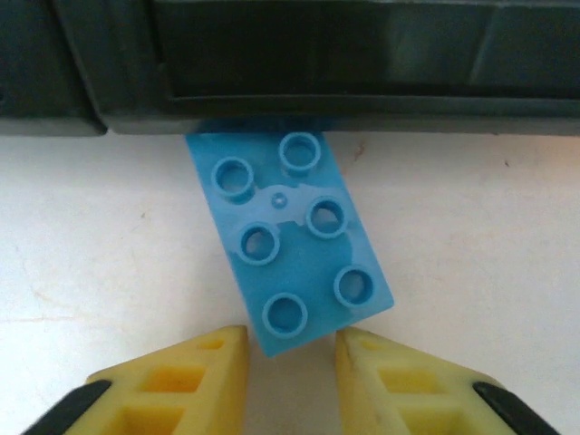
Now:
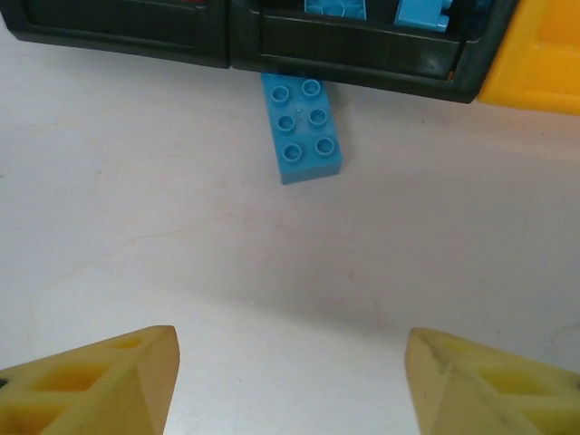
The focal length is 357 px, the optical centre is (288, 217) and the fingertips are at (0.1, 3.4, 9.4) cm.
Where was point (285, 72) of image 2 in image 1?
[236, 128]
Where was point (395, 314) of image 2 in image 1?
out of view
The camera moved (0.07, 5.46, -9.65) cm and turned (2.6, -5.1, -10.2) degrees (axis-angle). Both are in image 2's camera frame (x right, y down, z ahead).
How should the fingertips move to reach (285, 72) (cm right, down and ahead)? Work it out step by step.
Same point in image 1: (236, 128)
Lens distortion: small
Corrected for the turn = (236, 128) rotated by (-2.6, 5.1, 10.2) degrees = (283, 141)
Disparity in y = 141 - 72 = 69 px
Pixels from centre = 141 - 217 = -76 px
Depth = (focal length * move down - pixels from centre * move ahead) / disparity = (357 * 5.46 - (-76) * (-9.65)) / 69 = (1949.22 - 733.4) / 69 = 1215.82 / 69 = 17.6 cm
Right of the camera = (x - centre x) * depth / focal length = (285 - 288) * 17.6 / 357 = -0.1 cm
Down from the camera = (y - centre y) * depth / focal length = (72 - 217) * 17.6 / 357 = -7.1 cm
From the fingertips = (right, down, depth) - fingertips = (-0.1, -7.1, 17.6) - (0.1, 3.4, 9.4) = (-0.2, -10.5, 8.2) cm
Between the fingers? no
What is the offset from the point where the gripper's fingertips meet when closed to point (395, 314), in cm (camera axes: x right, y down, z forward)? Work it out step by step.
Same point in image 1: out of view, so can't triangulate
Depth ≈ 17.6 cm
Right of the camera = (x - centre x) * depth / focal length = (395 - 288) * 17.6 / 357 = 5.3 cm
Down from the camera = (y - centre y) * depth / focal length = (314 - 217) * 17.6 / 357 = 4.8 cm
From the fingertips = (right, down, depth) - fingertips = (5.3, 4.8, 17.6) - (0.1, 3.4, 9.4) = (5.2, 1.4, 8.2) cm
Between the fingers? no
